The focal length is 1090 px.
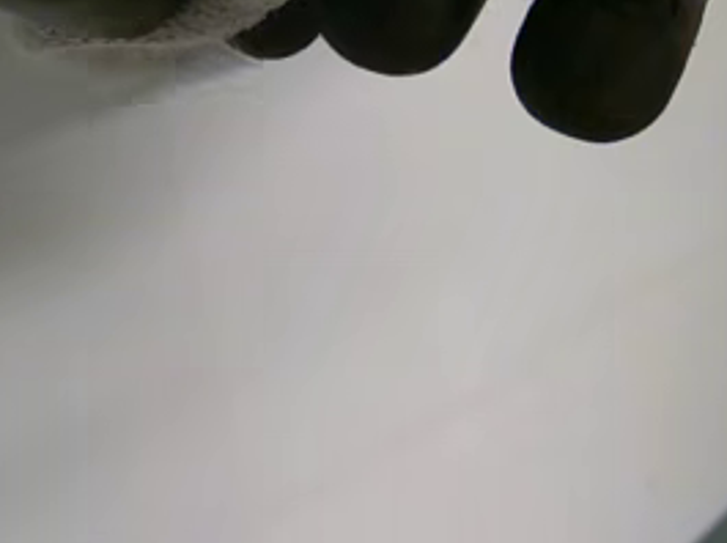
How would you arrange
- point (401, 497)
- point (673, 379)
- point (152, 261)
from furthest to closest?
point (673, 379) → point (401, 497) → point (152, 261)

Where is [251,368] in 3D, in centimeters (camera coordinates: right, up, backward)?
(-3.5, -2.9, -33.3)

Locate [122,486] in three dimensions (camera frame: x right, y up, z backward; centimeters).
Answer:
(-6.6, -5.8, -29.7)

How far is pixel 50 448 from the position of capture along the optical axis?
27.9cm

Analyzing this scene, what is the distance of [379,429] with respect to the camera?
14.99 inches

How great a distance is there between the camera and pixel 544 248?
459 millimetres

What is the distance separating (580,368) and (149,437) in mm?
233

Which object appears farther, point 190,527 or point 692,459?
point 692,459

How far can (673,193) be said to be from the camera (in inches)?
21.58

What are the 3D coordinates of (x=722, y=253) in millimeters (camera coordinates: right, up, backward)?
(187, 11, -591)

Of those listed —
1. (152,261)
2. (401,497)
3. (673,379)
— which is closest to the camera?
(152,261)

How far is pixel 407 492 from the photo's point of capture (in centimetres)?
39.4

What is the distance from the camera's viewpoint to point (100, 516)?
0.959ft

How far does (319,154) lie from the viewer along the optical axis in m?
0.354

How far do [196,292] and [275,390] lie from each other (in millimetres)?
45

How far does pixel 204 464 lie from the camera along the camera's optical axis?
12.61 inches

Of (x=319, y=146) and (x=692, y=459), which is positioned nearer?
(x=319, y=146)

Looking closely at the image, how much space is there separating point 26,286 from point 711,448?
0.412 meters

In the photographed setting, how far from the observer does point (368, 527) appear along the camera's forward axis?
1.242 ft

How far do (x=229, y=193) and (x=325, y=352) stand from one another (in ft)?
0.217

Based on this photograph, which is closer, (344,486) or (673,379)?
(344,486)

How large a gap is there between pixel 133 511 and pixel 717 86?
41.9 centimetres

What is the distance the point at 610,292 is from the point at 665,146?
3.52 inches
